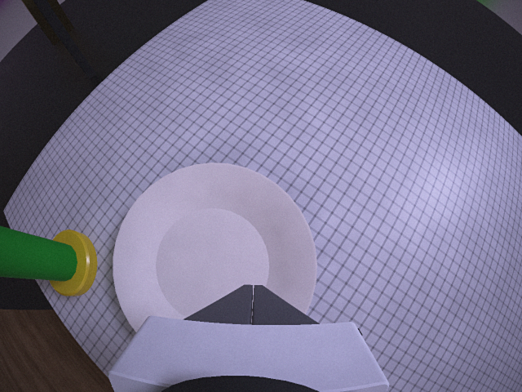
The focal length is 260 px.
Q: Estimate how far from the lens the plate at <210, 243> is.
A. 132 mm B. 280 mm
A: B
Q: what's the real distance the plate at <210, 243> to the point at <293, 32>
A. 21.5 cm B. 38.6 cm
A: B
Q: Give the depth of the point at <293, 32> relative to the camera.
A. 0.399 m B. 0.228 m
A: A
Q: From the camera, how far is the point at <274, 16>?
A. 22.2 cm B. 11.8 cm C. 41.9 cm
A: C
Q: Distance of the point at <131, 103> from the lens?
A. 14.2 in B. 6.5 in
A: A
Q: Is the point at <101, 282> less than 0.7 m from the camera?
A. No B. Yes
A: B
